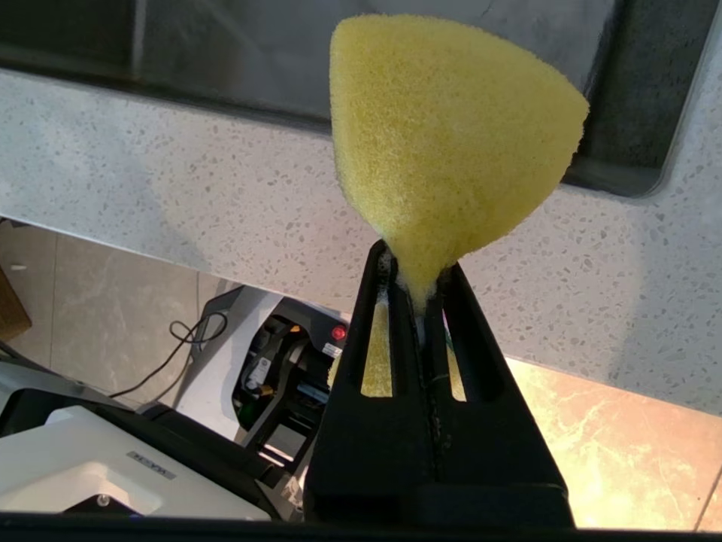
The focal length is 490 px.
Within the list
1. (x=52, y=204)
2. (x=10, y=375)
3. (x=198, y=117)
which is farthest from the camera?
(x=10, y=375)

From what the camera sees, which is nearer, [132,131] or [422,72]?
[422,72]

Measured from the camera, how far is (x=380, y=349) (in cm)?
11.1

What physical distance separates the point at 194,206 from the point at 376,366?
0.238m

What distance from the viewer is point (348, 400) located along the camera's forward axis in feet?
0.277

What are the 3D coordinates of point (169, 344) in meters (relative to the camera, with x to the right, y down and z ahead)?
(-0.546, 0.209, 1.381)

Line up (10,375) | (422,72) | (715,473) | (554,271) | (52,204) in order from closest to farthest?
(422,72), (554,271), (52,204), (10,375), (715,473)

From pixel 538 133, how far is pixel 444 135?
0.026m

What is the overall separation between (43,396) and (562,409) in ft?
3.404

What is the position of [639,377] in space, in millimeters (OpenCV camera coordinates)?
(150, 58, 259)

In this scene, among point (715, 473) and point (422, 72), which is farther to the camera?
point (715, 473)

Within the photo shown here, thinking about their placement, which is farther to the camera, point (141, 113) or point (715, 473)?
point (715, 473)

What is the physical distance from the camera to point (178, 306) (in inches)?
53.75

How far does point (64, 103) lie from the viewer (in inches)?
12.80

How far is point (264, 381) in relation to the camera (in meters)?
1.053

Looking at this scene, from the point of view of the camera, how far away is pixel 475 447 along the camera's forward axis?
0.076 m

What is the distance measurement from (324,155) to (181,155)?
3.76 inches

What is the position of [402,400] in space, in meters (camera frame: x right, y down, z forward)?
(0.007, 0.023, 0.084)

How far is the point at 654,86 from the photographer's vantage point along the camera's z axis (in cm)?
29.2

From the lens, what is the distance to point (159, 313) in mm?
1383

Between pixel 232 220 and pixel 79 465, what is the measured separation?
0.657 feet

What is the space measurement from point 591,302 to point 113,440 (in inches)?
13.95

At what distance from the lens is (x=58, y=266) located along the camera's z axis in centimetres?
145.2
